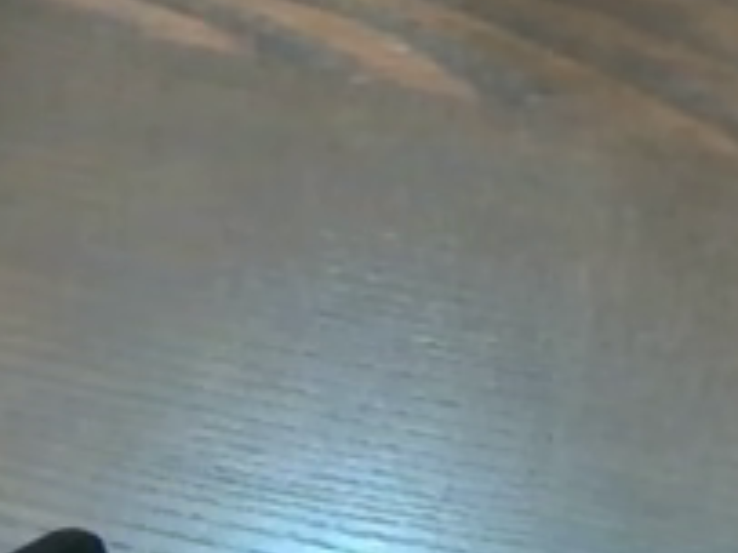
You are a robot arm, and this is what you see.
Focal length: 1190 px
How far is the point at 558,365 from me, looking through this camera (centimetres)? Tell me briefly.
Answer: The distance between the lens and the point at 558,365 is 31.3 cm.
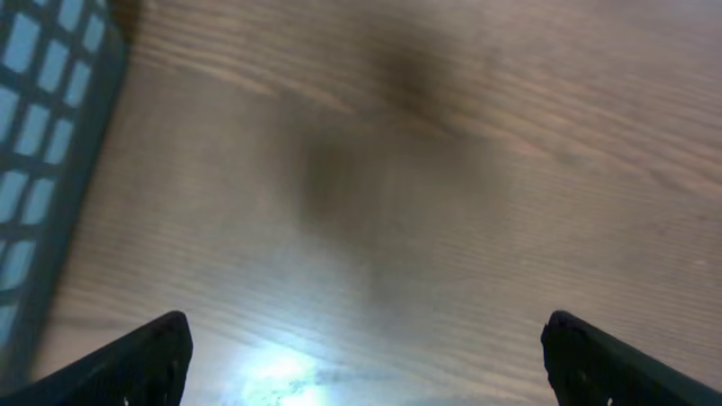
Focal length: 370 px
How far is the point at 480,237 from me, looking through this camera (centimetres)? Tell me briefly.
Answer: The distance between the lens and the point at 480,237 is 27.7 cm.
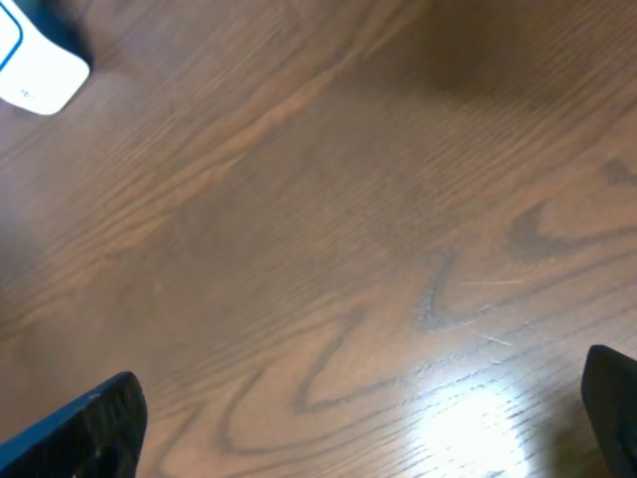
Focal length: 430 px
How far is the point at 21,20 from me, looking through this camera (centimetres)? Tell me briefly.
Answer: The distance between the lens and the point at 21,20 is 44.5 cm.
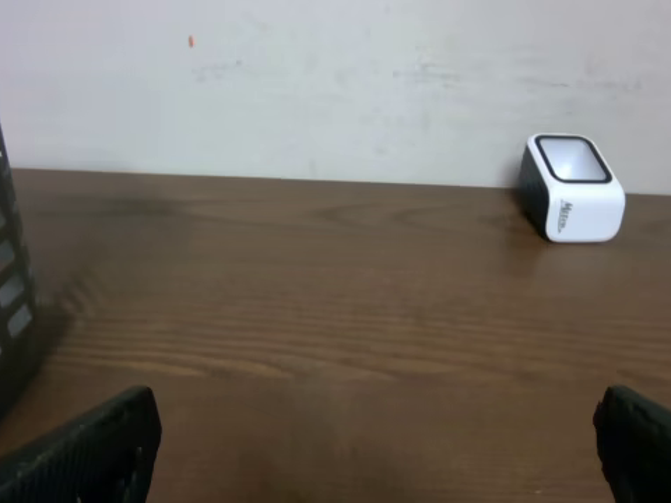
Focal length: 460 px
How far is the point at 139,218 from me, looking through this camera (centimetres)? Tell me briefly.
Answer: The distance between the lens and the point at 139,218 is 52.3 cm.
